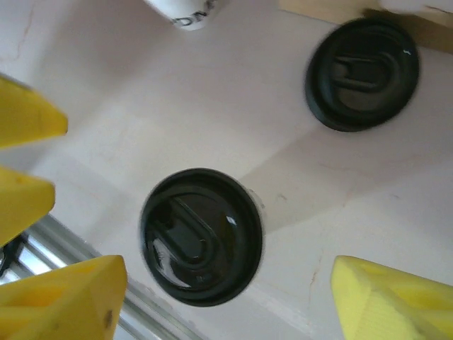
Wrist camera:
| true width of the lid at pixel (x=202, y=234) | 77 mm |
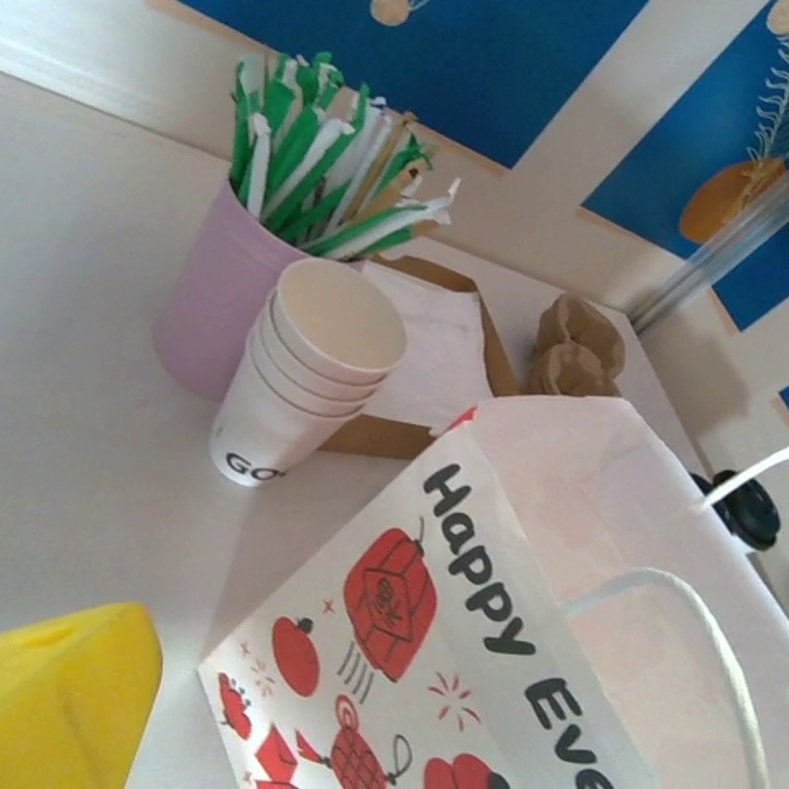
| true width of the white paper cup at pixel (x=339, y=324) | 82 mm |
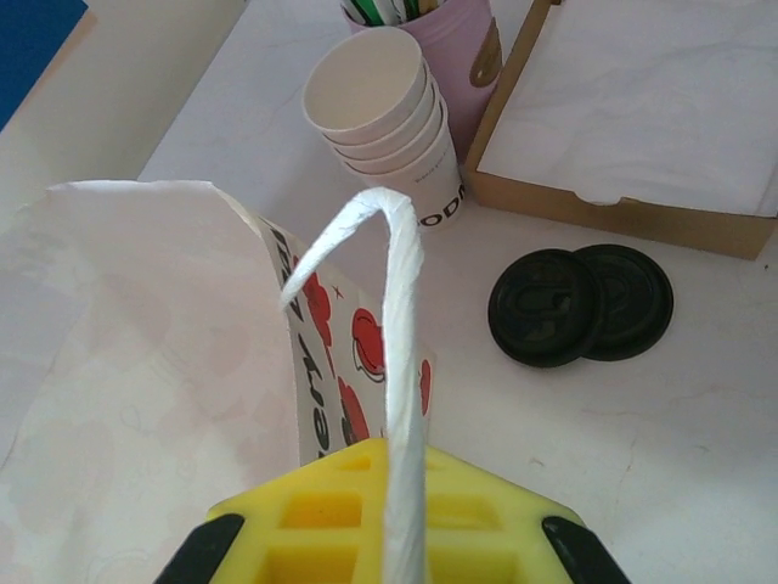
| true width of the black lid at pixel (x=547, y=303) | 81 mm |
